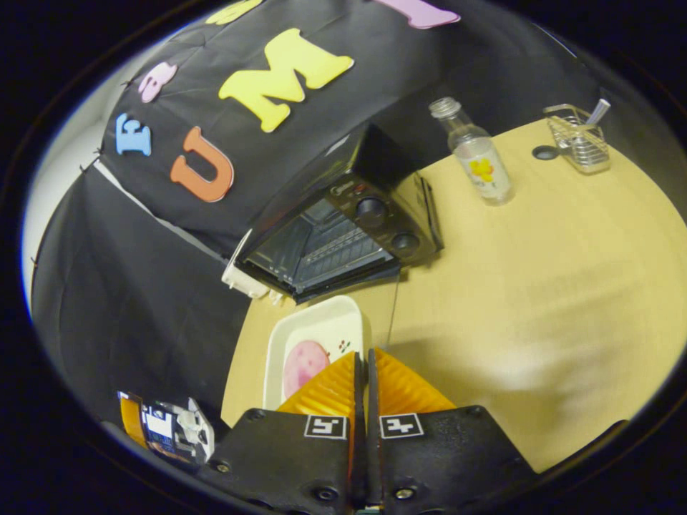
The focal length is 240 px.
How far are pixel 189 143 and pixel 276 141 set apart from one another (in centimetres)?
35.2

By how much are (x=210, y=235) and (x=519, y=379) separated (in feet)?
3.486

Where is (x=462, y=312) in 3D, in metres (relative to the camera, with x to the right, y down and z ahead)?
(0.145, 0.077, 0.248)

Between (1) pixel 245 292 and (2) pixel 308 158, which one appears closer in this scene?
(2) pixel 308 158

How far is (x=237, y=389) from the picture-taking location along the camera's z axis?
564 millimetres

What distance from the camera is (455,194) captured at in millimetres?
379

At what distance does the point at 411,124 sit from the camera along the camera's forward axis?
48.5 cm

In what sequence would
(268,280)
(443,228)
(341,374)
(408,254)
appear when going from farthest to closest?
(268,280) > (443,228) > (408,254) > (341,374)

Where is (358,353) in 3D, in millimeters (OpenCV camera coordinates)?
(8, 68, 133)

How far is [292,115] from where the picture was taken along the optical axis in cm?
51.9

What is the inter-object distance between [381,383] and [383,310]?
25.6 centimetres

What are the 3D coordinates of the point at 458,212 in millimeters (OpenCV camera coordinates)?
(194, -89, 350)

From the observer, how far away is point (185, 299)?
3.114 ft

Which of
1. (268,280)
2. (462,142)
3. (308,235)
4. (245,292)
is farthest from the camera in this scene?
(245,292)

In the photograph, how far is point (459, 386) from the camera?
0.191 metres

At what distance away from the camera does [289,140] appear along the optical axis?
583 millimetres

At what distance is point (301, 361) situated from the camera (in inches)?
7.60

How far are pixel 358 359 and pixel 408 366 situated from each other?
0.173m

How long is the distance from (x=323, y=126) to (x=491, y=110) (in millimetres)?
456

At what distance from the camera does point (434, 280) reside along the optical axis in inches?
12.25

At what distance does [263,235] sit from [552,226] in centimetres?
41.9

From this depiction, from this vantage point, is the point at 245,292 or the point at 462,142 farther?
the point at 245,292

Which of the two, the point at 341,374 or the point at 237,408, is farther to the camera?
the point at 237,408
